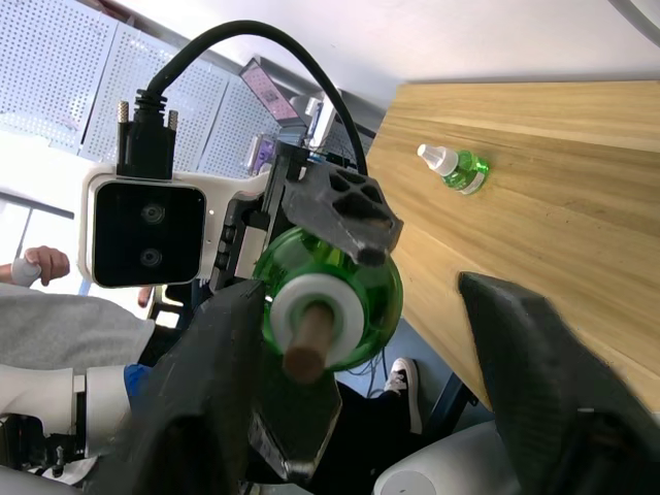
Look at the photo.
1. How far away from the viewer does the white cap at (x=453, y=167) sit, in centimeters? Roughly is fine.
~44 cm.
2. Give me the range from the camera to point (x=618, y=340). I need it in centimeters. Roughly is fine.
~30 cm.
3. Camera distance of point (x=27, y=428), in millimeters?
~258 mm.
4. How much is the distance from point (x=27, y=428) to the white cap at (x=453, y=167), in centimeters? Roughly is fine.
~43 cm.
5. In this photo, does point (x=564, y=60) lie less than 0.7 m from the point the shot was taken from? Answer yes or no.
Yes.
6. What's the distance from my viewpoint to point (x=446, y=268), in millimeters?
~486 mm.
